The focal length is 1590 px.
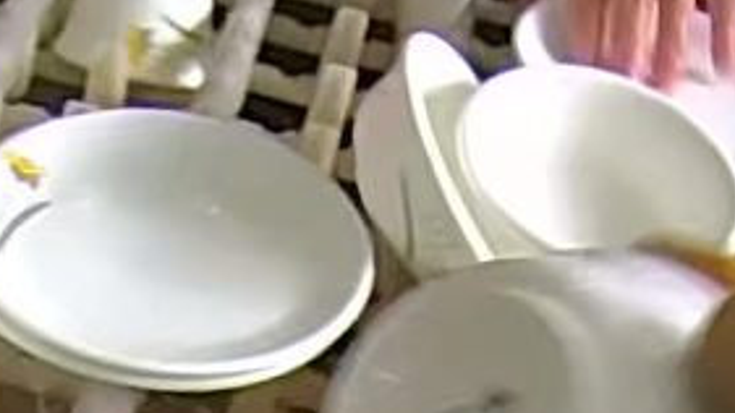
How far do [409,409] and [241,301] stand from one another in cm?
22.3

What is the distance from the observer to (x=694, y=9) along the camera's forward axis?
776mm

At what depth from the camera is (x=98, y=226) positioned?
58.6cm

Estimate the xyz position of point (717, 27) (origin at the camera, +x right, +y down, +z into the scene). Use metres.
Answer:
(0.172, -0.088, 0.787)

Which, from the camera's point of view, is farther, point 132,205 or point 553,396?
point 132,205

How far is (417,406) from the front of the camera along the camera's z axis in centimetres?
35.8

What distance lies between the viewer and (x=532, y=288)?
35.2 cm

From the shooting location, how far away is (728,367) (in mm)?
333

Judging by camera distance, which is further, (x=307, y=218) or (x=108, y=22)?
(x=108, y=22)

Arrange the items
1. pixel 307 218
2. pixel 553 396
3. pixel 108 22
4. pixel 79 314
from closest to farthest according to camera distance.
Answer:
1. pixel 553 396
2. pixel 79 314
3. pixel 307 218
4. pixel 108 22

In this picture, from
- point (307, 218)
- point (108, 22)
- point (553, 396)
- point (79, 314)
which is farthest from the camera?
point (108, 22)

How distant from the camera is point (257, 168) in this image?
2.062 ft

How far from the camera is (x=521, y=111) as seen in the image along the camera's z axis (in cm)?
65.1

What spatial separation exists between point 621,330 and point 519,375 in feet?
0.079

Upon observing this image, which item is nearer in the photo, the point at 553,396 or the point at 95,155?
the point at 553,396

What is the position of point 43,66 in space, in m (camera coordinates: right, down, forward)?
(-0.160, -0.069, 0.780)

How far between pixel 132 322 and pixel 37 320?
3.4 centimetres

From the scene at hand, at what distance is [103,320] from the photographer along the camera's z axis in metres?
0.551

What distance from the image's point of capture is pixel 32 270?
55.8cm

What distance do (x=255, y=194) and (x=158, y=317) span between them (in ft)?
0.258

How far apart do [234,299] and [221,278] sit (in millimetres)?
11

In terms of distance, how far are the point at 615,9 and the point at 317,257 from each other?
0.253m

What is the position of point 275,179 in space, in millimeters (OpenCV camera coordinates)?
(-36, -11, 628)
